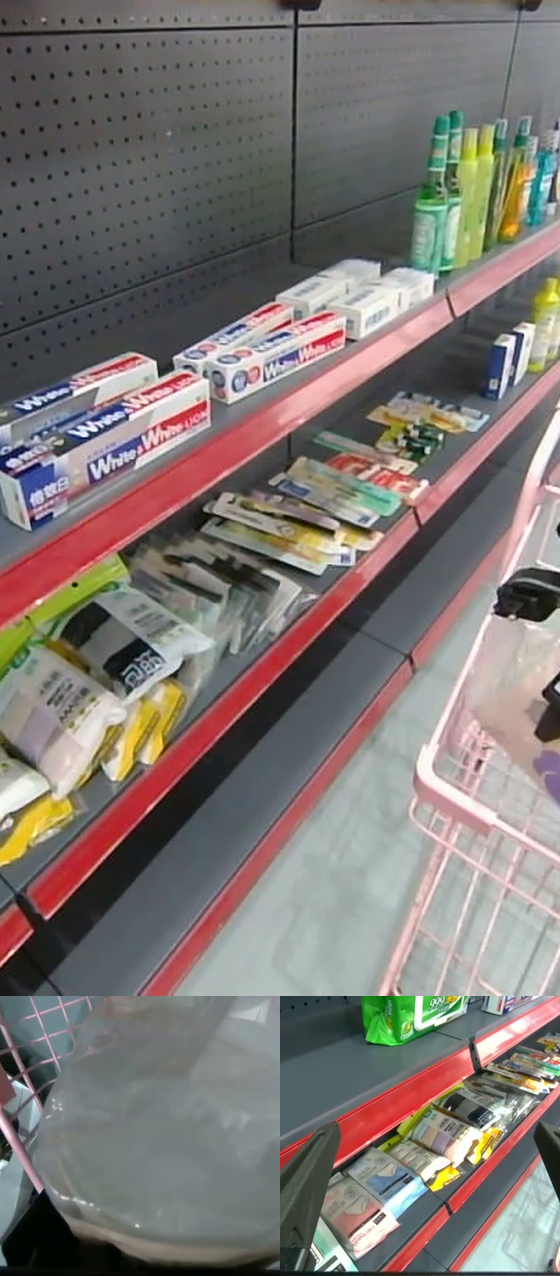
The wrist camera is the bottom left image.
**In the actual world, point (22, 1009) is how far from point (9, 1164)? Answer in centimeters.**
About 47.7 cm apart.

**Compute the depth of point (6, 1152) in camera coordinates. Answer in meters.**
Estimated at 0.856 m.

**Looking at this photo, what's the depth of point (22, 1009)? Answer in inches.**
About 31.9 in from the camera.

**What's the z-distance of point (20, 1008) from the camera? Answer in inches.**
Maybe 31.9 in.

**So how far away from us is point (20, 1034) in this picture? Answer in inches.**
About 32.5 in.

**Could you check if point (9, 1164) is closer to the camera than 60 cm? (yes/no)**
No.

